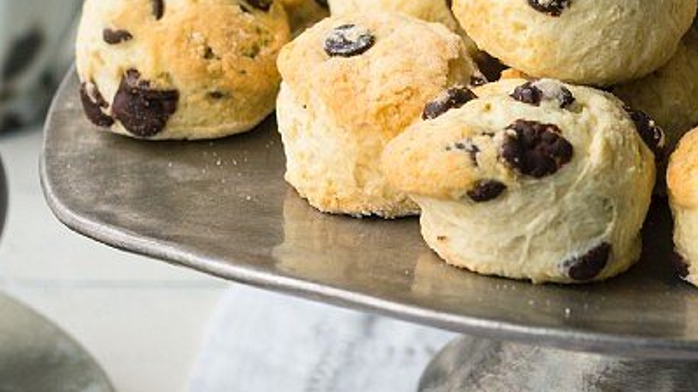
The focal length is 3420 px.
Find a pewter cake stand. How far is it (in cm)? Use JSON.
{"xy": [660, 371], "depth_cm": 69.6}
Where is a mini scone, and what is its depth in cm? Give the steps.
Pixel: (529, 179)
Edge pixels: (383, 156), (649, 198)
Span in the image = sqrt((649 - 383)^2 + (198 - 156)^2) = 269 px
Actual span ≈ 5.0 cm
Distance = focal length * actual span / span in the image = 3420 * 5.0 / 269 = 63.6 cm
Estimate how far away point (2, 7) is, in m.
0.969
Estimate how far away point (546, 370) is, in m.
0.705
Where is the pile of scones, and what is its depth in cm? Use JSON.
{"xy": [607, 34], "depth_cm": 66.0}
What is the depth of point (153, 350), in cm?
84.3
